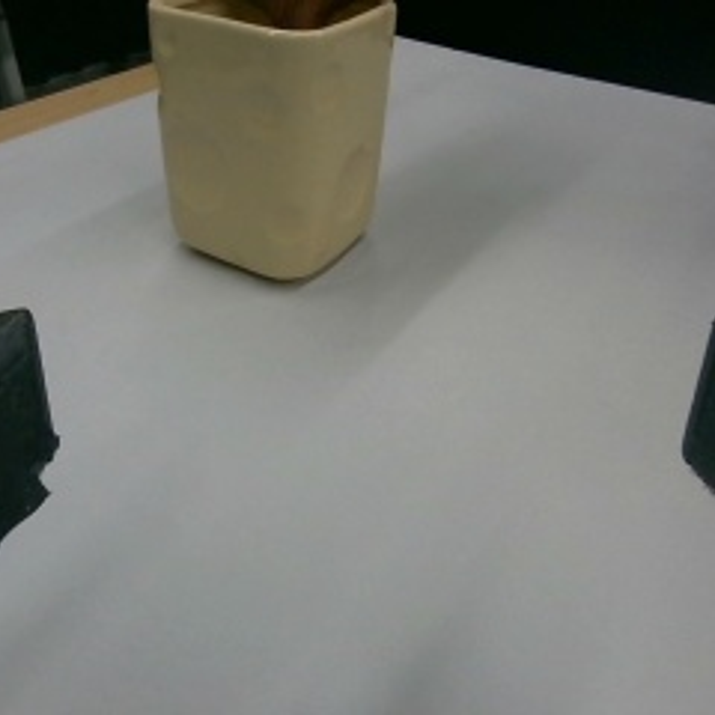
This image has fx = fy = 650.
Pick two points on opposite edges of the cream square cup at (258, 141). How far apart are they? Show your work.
True size ≈ 9.8 cm
Edges: (162, 141), (382, 141)
Size in the image = 382 - 162 = 220 px
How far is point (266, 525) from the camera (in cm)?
19.9
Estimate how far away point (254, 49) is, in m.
0.233
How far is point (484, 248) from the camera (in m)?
0.336
